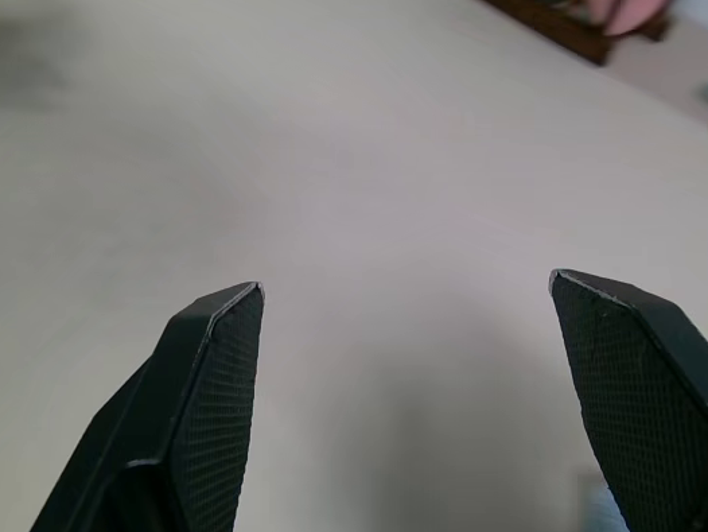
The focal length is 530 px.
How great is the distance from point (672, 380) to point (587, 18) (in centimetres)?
46.8

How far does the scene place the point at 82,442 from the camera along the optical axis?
0.203 feet

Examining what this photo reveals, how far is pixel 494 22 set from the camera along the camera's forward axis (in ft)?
1.551

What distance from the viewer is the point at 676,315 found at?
74mm

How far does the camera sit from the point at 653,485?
2.69 inches

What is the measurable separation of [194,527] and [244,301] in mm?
37

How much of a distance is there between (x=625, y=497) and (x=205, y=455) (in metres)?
0.059

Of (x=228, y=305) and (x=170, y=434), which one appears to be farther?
(x=228, y=305)

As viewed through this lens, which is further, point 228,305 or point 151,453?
point 228,305

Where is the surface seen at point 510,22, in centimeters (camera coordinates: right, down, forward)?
(14.2, -22.0, 47.8)

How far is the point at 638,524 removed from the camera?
0.234 ft

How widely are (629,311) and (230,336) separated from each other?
0.058 metres

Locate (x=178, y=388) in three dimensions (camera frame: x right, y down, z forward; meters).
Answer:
(-0.021, 0.015, 0.065)

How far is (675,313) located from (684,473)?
2.2 cm

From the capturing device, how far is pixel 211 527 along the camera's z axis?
0.227ft

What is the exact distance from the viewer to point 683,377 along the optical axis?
64 millimetres

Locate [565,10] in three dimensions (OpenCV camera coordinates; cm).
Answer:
(17.9, -21.7, 44.7)

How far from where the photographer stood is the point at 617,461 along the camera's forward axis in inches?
3.03

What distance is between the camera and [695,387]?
6.2 centimetres
